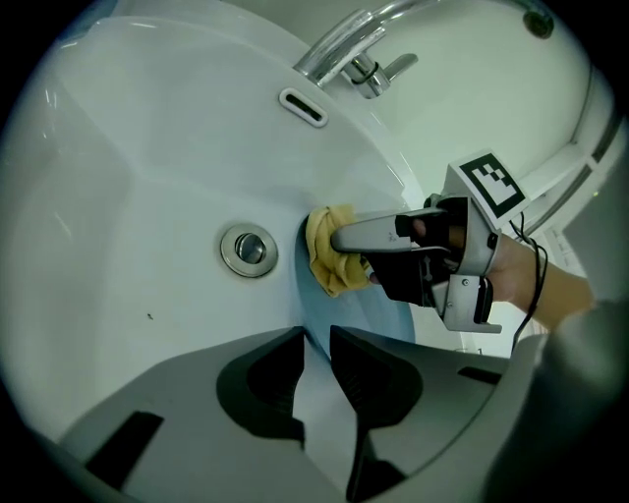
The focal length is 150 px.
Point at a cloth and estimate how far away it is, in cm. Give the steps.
Location: (329, 260)
Edges: (322, 207), (347, 291)
Span in pixels = √((347 − 322)² + (291 − 207)²) = 88 px
Actual span ≈ 9.8 cm
Distance from the camera = focal length × actual span ÷ span in pixels = 150 × 9.8 ÷ 88 = 16.7 cm
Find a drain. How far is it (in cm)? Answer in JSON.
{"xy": [248, 250], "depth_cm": 14.4}
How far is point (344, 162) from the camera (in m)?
0.169
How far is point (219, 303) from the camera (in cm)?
10.9
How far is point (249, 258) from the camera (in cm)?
14.2
